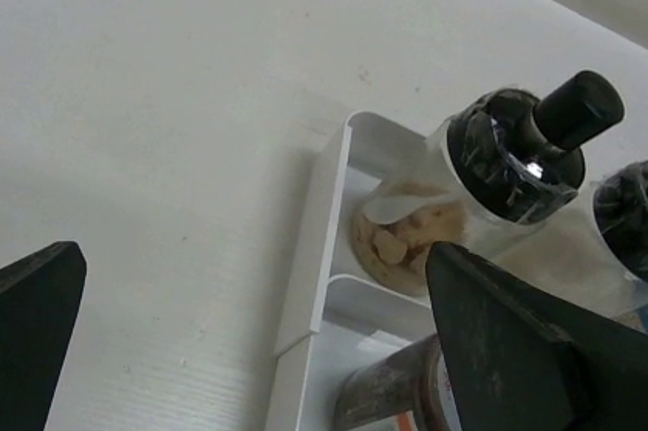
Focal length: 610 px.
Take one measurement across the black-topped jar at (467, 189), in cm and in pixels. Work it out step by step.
Real span ≈ 14.4 cm
Edges: (359, 260), (615, 93)
Apparent span = √((615 - 359)² + (260 - 93)²) = 306 px
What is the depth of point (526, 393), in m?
0.091
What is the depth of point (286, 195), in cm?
33.2
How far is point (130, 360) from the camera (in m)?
0.256
